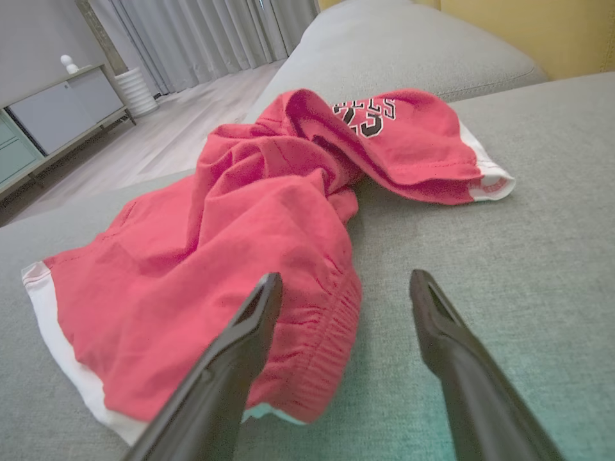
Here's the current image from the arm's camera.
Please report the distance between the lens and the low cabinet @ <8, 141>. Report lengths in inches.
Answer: 74.9 in.
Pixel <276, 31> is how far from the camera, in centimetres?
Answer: 321.4 cm.
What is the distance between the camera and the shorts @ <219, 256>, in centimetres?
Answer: 13.2 cm.
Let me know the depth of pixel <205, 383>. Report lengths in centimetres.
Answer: 7.0 cm.
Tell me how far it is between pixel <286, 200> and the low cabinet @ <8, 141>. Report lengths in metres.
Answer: 2.461 m.
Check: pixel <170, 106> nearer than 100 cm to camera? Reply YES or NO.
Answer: NO.
